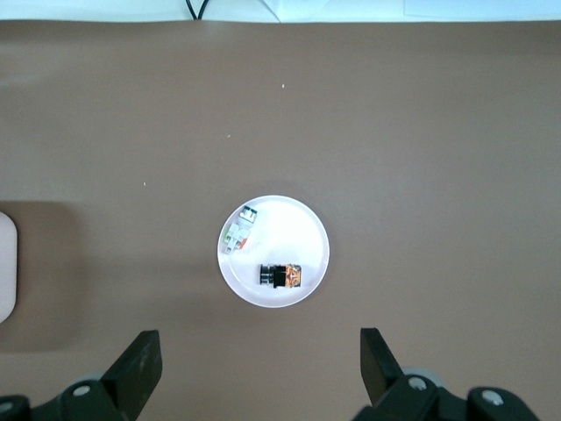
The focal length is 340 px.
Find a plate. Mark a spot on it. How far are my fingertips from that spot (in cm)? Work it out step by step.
Where the fingertips would meet: at (260, 335), depth: about 16.4 cm
Plate: at (289, 234), depth: about 57.7 cm
Ahead = object depth - fingertip depth = 57.7 - 16.4 = 41.3 cm
Right of the fingertips: about 2.3 cm
Down from the fingertips: about -2.1 cm
Straight-line distance = sqrt(ahead^2 + right^2 + down^2) = sqrt(41.3^2 + 2.3^2 + (-2.1)^2) = 41.4 cm
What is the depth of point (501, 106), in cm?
58.5
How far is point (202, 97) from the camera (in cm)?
59.1
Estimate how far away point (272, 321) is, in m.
0.573
